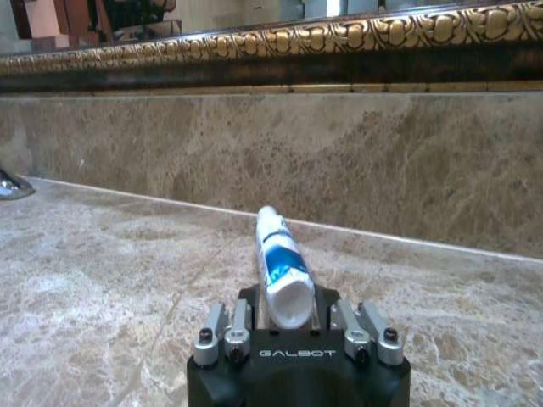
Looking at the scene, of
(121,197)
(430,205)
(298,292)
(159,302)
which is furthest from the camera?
(121,197)

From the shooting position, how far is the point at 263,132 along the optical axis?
35.4cm

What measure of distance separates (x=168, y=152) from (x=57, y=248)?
168 mm

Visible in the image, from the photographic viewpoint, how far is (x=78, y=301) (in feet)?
0.834

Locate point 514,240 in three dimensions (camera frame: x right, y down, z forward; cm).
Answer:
(24.0, 2.2, 27.5)

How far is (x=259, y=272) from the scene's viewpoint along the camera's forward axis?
0.281m

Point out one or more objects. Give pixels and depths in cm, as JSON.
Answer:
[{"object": "little white tube", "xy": [280, 263], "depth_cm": 22.1}]

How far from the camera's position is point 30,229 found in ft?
1.245

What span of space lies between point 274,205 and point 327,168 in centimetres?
8.2

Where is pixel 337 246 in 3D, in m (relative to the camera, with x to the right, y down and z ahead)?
(0.071, 0.030, 0.313)

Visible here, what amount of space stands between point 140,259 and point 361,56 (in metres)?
0.291

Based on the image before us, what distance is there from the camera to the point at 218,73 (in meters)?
0.357

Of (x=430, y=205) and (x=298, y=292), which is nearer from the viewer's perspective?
(x=298, y=292)

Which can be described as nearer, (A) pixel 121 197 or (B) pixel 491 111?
(B) pixel 491 111

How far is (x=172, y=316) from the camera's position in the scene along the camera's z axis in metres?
0.235

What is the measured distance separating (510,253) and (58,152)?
698 millimetres

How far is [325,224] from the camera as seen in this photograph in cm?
34.9

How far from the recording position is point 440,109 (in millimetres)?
275
